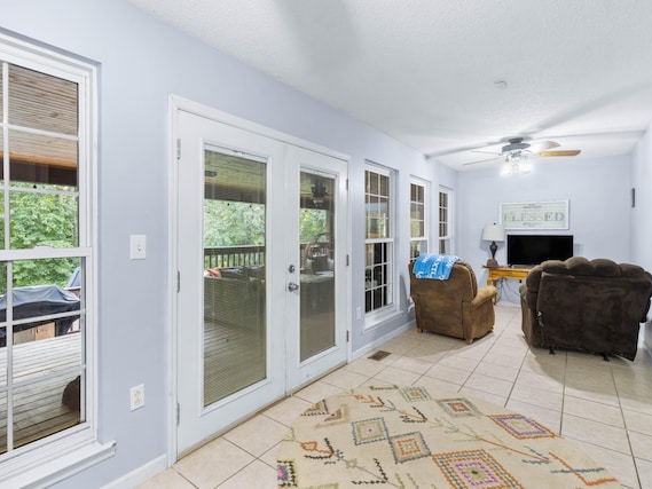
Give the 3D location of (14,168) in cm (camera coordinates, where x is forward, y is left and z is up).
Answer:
(146, 134, 32)

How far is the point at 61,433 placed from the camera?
160 cm

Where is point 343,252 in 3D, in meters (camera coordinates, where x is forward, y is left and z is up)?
(3.38, -0.16, -0.08)

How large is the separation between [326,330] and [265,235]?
1164 mm

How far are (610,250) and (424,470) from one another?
211 inches

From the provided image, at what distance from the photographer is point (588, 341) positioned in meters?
3.64

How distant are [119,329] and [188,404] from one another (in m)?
0.66

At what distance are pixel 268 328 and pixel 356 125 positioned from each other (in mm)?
2193

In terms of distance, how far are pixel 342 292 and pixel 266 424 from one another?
1.36 meters

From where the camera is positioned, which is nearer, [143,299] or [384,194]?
[143,299]

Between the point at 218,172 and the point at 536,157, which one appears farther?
the point at 536,157

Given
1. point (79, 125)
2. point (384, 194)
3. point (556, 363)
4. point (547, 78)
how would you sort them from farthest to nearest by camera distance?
1. point (384, 194)
2. point (556, 363)
3. point (547, 78)
4. point (79, 125)

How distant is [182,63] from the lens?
6.52 ft

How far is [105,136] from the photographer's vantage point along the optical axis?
1647mm

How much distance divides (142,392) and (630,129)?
5230 mm

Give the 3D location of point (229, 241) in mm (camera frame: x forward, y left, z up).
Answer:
(2322, 644, 22)

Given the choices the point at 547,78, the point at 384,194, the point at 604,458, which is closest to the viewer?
the point at 604,458

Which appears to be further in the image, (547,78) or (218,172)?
(547,78)

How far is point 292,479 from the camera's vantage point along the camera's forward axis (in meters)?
1.86

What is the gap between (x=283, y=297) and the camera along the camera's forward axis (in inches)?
107

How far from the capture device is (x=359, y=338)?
12.1 feet

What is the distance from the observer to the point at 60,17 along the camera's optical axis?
4.88ft

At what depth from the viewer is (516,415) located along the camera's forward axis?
101 inches
